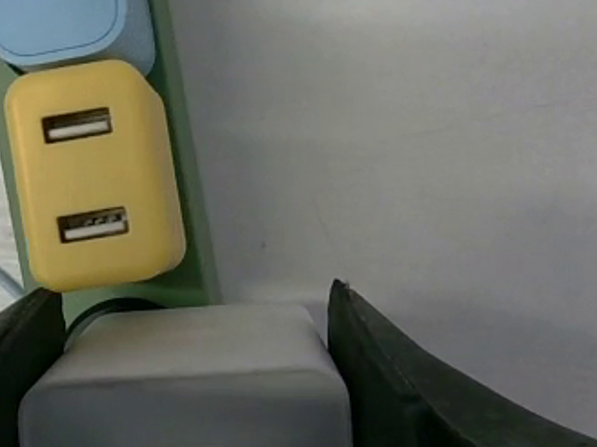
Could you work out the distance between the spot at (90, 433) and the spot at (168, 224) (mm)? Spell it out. thirty-six millimetres
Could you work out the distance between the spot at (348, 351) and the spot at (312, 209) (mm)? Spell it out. seventy-six millimetres
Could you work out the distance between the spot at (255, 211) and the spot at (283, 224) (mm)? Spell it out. eight millimetres
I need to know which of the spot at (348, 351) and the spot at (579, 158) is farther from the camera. the spot at (579, 158)
